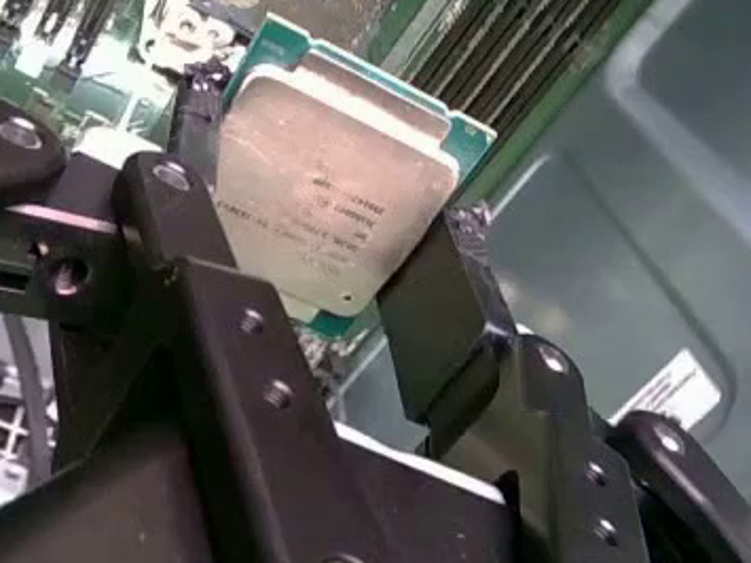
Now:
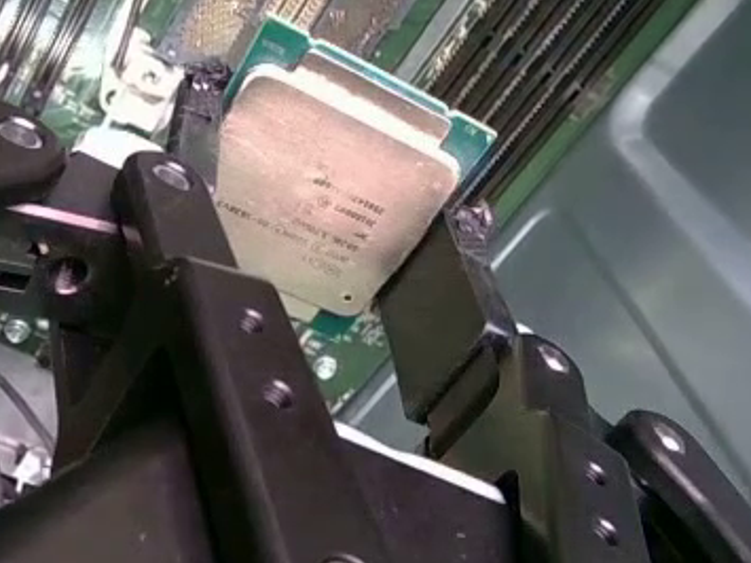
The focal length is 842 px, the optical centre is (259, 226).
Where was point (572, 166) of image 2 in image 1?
[571, 114]
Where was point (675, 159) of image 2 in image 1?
[665, 102]
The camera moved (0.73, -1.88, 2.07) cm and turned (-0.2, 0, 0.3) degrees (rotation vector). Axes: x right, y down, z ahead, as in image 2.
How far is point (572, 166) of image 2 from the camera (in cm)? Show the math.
Same point in image 1: (571, 114)
Lens distortion: small
Corrected for the turn = (571, 114) rotated by (0.2, 0, -0.3) degrees = (571, 109)
Disparity in y = 109 - 166 = -57 px
Pixels from centre = 109 - 226 = -117 px
Depth = (focal length * move down - pixels from centre * move ahead) / disparity = (842 * (-1.88) - (-117) * 2.07) / (-57) = (-1582.96 - (-242.19)) / (-57) = -1340.77 / (-57) = 23.5 cm
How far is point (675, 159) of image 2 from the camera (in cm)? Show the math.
Same point in image 1: (665, 102)
Lens distortion: small
Corrected for the turn = (665, 102) rotated by (0.2, 0, -0.3) degrees = (665, 97)
Disparity in y = 97 - 159 = -62 px
Pixels from centre = 97 - 226 = -129 px
Depth = (focal length * move down - pixels from centre * move ahead) / disparity = (842 * (-1.88) - (-129) * 2.07) / (-62) = (-1582.96 - (-267.03)) / (-62) = -1315.93 / (-62) = 21.2 cm
